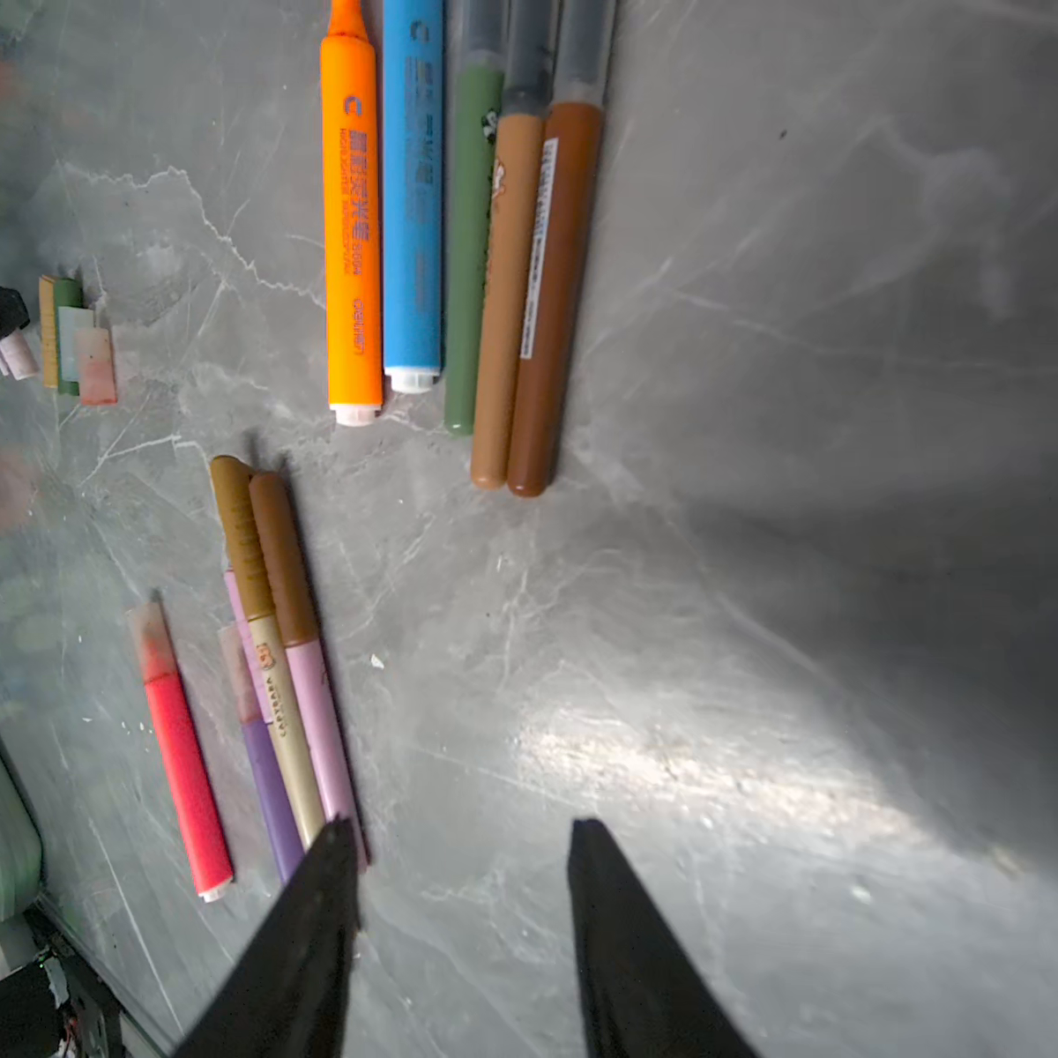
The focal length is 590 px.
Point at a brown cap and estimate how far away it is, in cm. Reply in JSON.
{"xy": [273, 516], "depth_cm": 21.1}
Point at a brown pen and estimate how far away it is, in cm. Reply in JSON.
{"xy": [585, 71], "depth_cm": 12.5}
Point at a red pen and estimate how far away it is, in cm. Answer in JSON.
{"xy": [180, 751], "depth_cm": 28.3}
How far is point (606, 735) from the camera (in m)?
0.147
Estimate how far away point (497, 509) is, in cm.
16.0
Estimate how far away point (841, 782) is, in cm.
11.5
